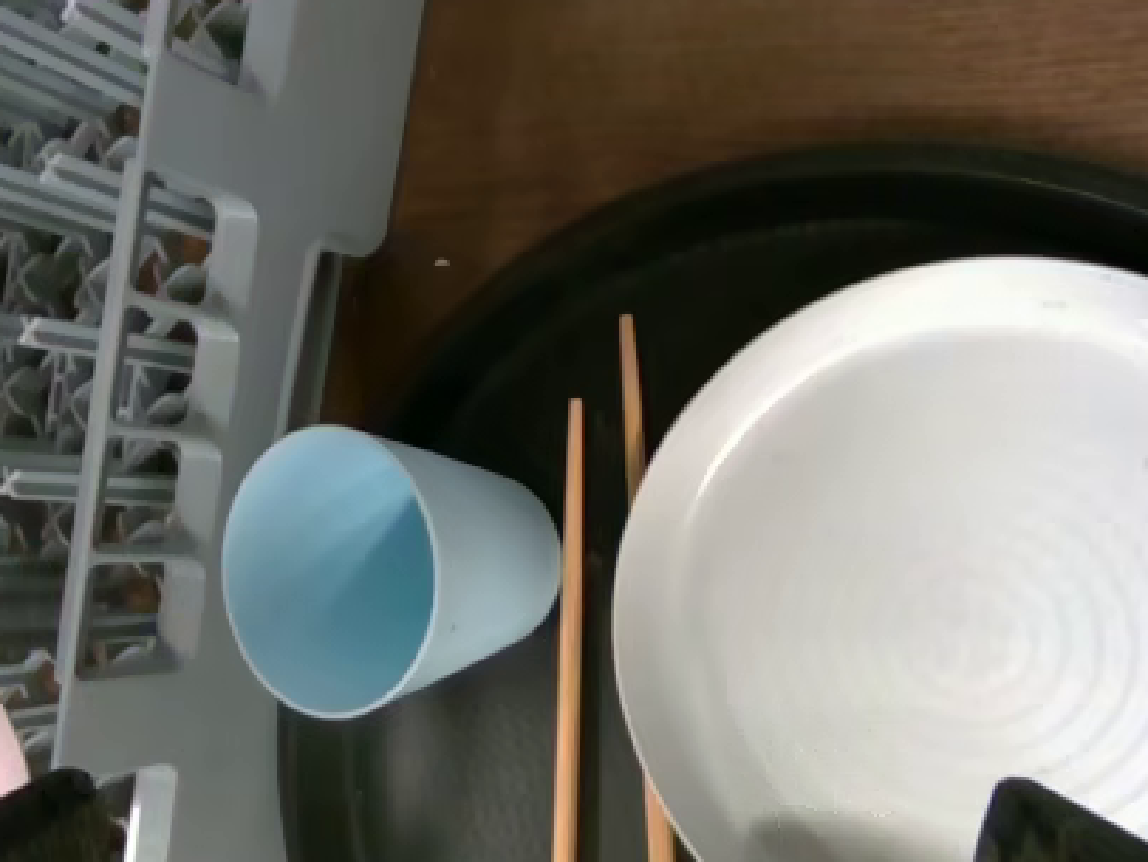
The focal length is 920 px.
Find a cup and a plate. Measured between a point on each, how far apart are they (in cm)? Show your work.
Cup: pixel (391, 546), depth ≈ 29.4 cm
Plate: pixel (1039, 541), depth ≈ 23.2 cm
Difference in the image plane ≈ 17.4 cm
Depth difference = 29.4 − 23.2 = 6.2 cm
Distance = √(difference in the image plane² + depth difference²) = √(17.4² + 6.2²) = 18.5 cm
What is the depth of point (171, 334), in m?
0.302
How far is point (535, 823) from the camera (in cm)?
30.5
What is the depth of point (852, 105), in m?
0.266
